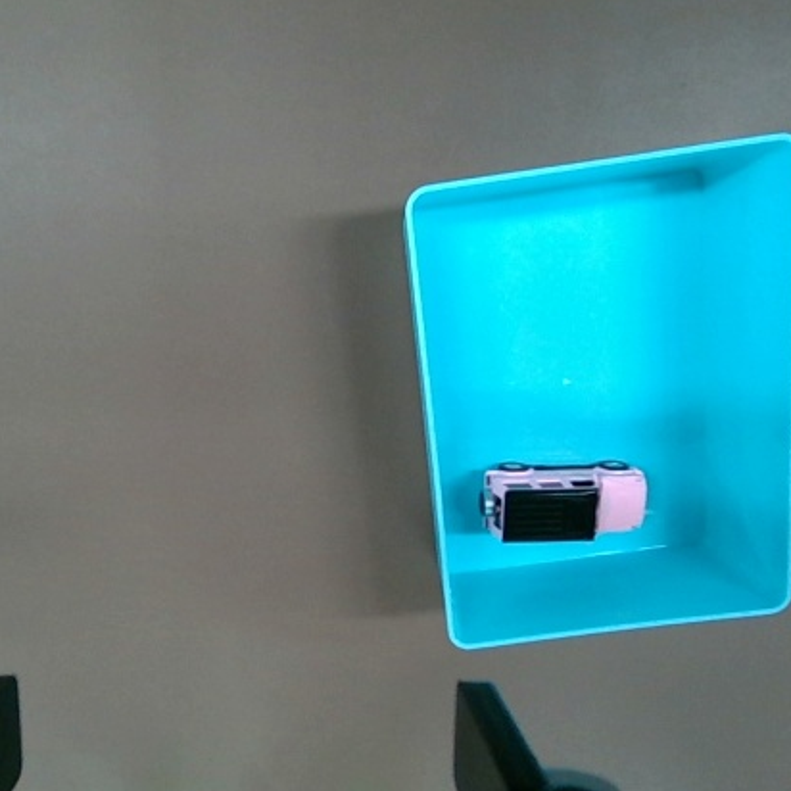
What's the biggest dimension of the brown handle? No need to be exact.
This image doesn't seem to have a brown handle in it.
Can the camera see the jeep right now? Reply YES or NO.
YES
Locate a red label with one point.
I can't find the red label in this picture.
